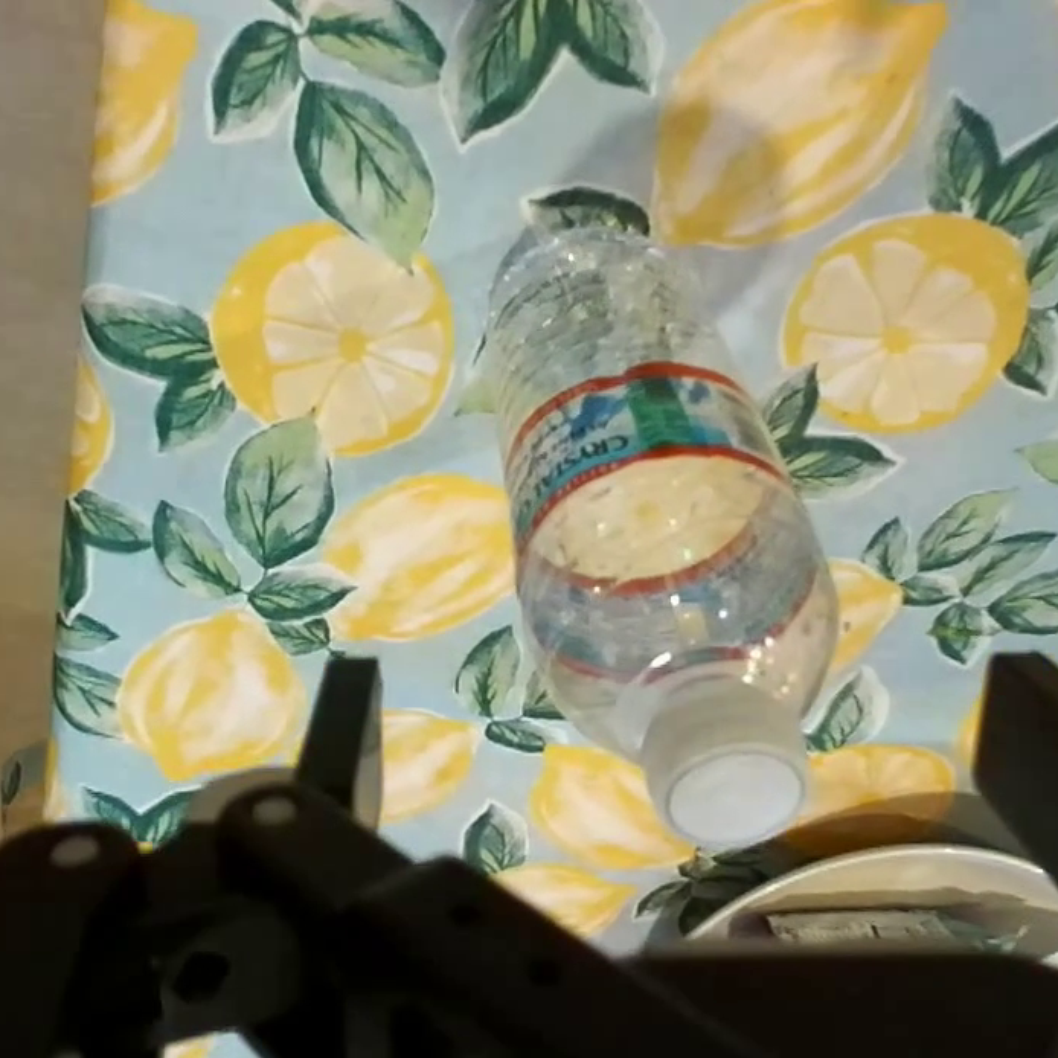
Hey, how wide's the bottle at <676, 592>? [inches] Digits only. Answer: 2
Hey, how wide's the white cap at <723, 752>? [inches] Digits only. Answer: 1
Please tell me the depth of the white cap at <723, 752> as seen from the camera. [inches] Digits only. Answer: 7
